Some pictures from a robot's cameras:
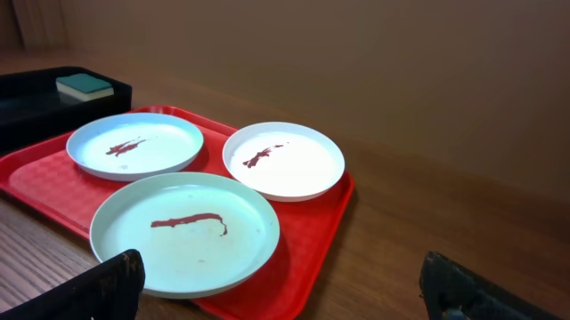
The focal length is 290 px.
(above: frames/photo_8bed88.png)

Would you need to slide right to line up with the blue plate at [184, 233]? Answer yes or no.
no
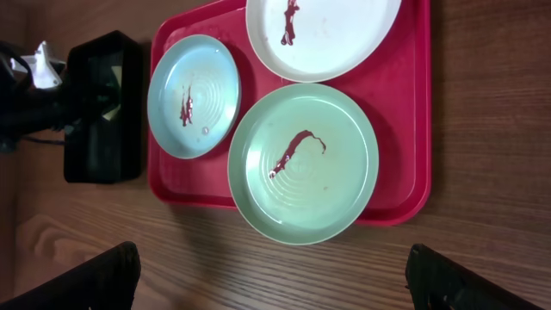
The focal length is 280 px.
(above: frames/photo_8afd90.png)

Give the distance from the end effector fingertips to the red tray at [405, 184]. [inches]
about 9 inches
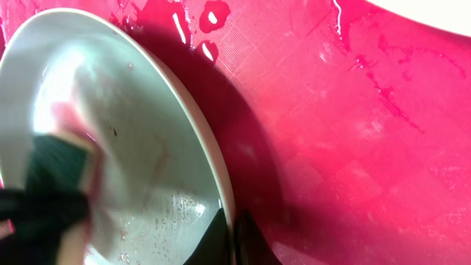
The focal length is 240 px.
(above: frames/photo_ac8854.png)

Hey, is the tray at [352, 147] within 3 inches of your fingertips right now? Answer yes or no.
yes
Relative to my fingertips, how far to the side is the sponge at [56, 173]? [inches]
4 inches left
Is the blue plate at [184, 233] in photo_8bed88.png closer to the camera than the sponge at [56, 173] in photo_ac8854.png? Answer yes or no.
no
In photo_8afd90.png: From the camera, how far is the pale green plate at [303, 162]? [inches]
about 13 inches
